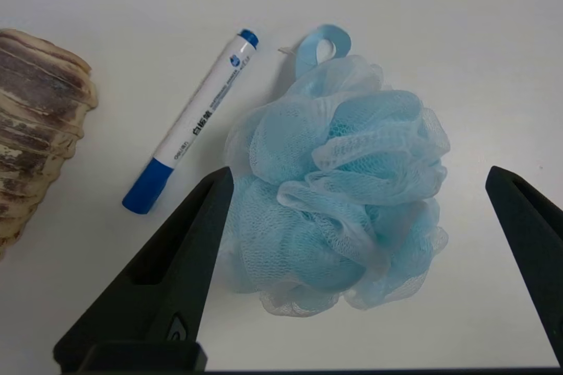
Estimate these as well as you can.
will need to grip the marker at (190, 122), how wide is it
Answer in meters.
Around 0.019 meters across.
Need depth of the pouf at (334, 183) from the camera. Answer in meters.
I'd estimate 0.145 meters.
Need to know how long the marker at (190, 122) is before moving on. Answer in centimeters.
Roughly 15.5 centimeters.
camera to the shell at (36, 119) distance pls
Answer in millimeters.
205 millimeters from the camera.
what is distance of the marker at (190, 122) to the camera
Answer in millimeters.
Roughly 246 millimeters from the viewpoint.
